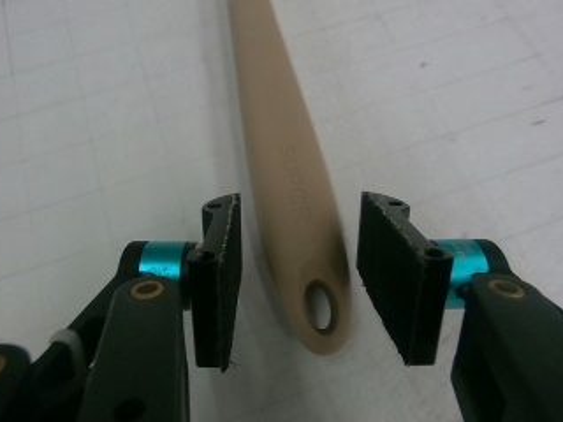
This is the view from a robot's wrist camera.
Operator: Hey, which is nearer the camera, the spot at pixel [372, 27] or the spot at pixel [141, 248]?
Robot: Out of the spot at pixel [372, 27] and the spot at pixel [141, 248], closest to the camera is the spot at pixel [141, 248].
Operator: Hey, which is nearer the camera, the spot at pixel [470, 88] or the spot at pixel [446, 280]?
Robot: Out of the spot at pixel [470, 88] and the spot at pixel [446, 280], closest to the camera is the spot at pixel [446, 280].
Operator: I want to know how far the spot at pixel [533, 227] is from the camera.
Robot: Along the camera's viewing axis, the spot at pixel [533, 227] is 4.7 in out.
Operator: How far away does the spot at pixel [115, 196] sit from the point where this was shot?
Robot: The spot at pixel [115, 196] is at a depth of 4.8 in.
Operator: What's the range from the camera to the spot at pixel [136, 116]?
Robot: The spot at pixel [136, 116] sits 5.2 in from the camera.
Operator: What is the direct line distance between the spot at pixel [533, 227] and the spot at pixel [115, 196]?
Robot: From the spot at pixel [533, 227] to the spot at pixel [115, 196] it is 5.1 in.
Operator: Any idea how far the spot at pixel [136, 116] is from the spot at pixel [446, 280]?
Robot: The distance of the spot at pixel [136, 116] from the spot at pixel [446, 280] is about 4.4 in.
